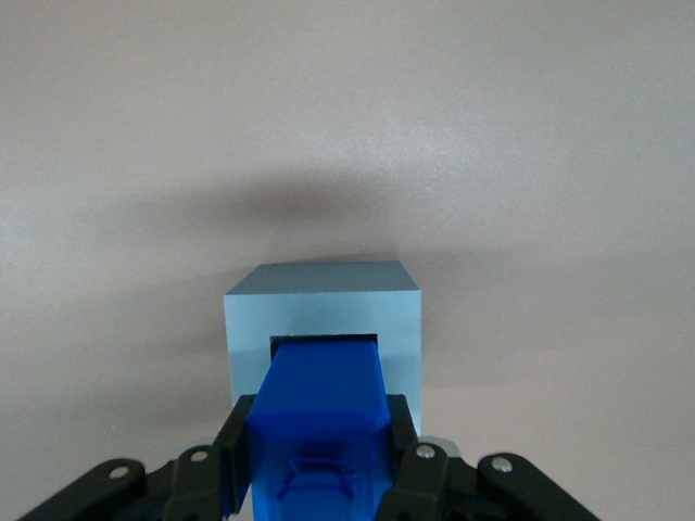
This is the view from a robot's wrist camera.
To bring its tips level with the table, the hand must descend 12.1 centimetres.
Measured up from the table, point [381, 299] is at 7.9 centimetres.
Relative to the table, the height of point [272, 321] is 8.0 centimetres.
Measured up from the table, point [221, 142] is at 0.0 centimetres.
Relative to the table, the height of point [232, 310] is 7.9 centimetres.
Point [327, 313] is 8.0 centimetres above the table.
